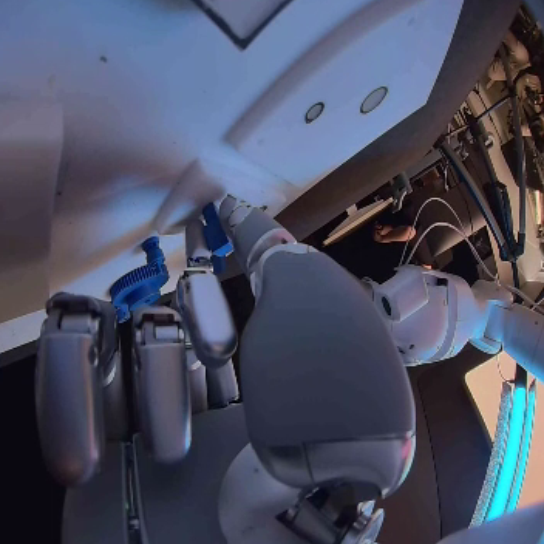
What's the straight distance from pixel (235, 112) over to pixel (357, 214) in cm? 163.1 centimetres
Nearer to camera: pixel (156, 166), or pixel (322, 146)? Pixel (156, 166)
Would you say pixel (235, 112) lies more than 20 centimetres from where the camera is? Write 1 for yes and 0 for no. 0
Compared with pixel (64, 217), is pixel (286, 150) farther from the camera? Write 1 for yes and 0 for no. 1
